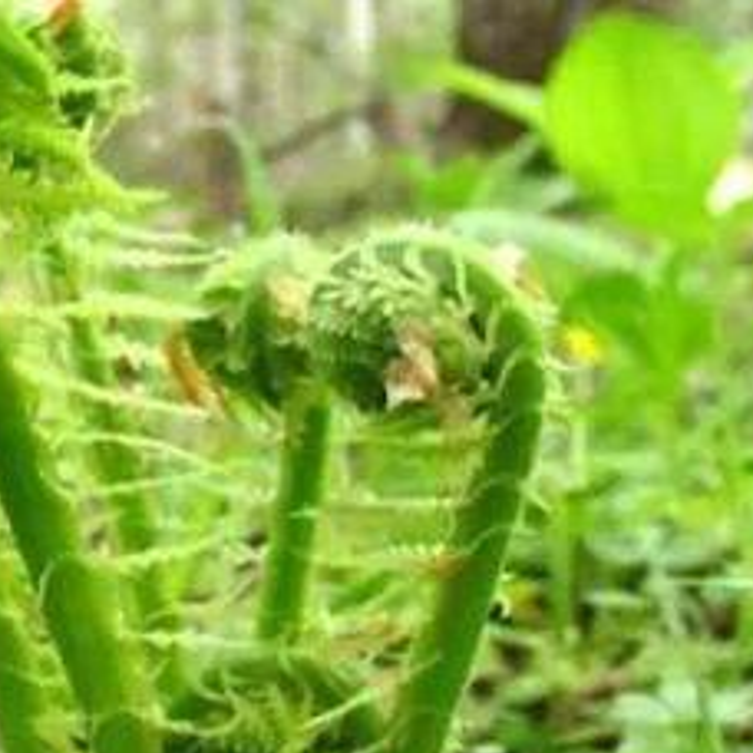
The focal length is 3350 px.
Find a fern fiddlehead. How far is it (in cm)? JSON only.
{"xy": [285, 388], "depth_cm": 64.0}
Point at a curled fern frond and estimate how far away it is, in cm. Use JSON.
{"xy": [417, 322], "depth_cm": 61.7}
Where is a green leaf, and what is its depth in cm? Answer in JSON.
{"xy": [645, 120], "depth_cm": 112.0}
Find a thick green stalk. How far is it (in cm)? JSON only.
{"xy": [123, 480], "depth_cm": 68.2}
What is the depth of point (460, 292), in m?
0.623
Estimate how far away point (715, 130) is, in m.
1.118
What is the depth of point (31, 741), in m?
0.660
